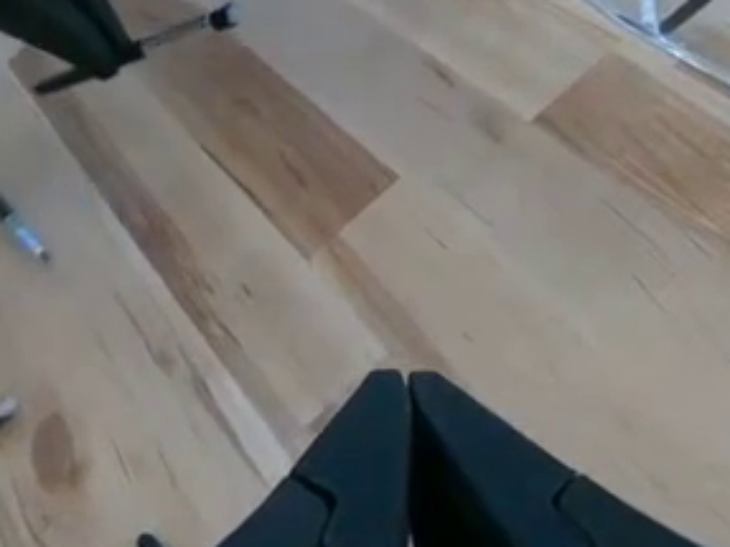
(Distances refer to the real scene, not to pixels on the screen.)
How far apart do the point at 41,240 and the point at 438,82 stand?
17.3 cm

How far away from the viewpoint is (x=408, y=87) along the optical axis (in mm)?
310

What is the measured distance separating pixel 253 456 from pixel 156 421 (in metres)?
0.040

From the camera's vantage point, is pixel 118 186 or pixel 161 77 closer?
pixel 118 186

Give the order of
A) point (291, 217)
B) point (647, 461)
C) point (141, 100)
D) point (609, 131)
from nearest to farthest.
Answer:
point (647, 461), point (609, 131), point (291, 217), point (141, 100)

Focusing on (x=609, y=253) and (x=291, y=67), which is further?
(x=291, y=67)

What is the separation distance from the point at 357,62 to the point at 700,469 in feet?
0.643

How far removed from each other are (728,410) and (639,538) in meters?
0.167

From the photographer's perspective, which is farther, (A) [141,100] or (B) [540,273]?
(A) [141,100]

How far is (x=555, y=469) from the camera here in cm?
7.8

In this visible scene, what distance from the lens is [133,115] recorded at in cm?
35.6

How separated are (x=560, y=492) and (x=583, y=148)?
213 millimetres

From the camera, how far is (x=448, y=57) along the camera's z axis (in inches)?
12.21

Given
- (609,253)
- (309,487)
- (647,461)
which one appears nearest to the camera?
(309,487)

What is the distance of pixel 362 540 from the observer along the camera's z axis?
0.063 metres

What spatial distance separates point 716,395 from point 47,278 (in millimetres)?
244

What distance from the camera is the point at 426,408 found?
9.2cm

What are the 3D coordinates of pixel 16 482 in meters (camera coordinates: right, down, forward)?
(-0.120, 0.072, 0.280)

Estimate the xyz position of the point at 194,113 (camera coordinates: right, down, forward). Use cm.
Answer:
(-7.2, -6.7, 34.3)

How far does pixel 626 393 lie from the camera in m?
0.227

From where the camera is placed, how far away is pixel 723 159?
0.252m

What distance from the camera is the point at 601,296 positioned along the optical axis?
243 mm

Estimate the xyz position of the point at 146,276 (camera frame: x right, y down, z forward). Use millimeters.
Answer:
(-82, 1, 307)
